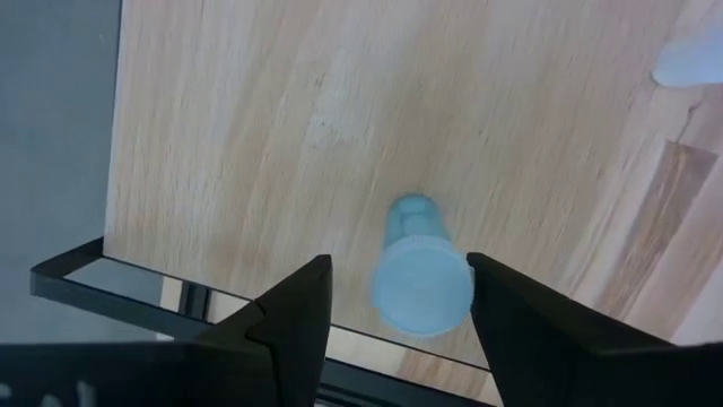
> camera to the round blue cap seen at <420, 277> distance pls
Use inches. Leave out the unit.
3.6
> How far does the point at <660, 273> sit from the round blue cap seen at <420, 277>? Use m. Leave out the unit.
0.310
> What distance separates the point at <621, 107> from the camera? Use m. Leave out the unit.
0.133
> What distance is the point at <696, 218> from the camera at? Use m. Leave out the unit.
0.283
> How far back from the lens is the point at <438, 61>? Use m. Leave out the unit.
0.134
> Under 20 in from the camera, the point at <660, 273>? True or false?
true
